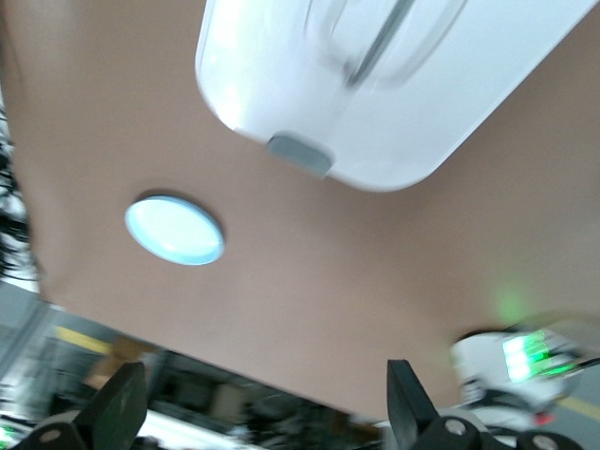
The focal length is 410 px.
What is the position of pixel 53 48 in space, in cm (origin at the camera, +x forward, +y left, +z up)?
(53.5, 33.2, 23.8)

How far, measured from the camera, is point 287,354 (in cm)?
111.6

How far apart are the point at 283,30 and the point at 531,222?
1.591 ft

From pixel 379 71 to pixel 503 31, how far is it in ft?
0.29

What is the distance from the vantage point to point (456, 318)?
833mm

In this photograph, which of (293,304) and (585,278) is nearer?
(585,278)

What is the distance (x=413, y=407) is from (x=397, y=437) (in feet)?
0.08

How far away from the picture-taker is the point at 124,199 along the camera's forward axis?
29.50 inches

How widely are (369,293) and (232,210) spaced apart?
32.2cm

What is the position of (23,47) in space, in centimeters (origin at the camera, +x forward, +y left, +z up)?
(54.2, 37.8, 24.3)

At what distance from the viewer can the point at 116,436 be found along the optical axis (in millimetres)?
124

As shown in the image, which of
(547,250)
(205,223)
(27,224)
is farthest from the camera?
(27,224)

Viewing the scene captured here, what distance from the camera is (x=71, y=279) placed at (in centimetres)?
104.0

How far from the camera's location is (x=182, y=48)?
50.1 centimetres

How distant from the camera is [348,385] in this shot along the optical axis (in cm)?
119.3

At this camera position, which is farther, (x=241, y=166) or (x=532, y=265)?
(x=532, y=265)

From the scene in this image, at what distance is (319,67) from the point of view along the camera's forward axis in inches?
12.96

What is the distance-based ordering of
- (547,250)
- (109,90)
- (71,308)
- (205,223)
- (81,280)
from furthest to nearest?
1. (71,308)
2. (81,280)
3. (205,223)
4. (547,250)
5. (109,90)

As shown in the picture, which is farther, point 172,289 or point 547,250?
point 172,289

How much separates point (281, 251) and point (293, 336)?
1.116ft

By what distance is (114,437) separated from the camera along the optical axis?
0.12 meters

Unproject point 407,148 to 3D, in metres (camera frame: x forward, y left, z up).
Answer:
(0.374, -0.098, 0.070)

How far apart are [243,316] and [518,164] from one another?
27.57 inches
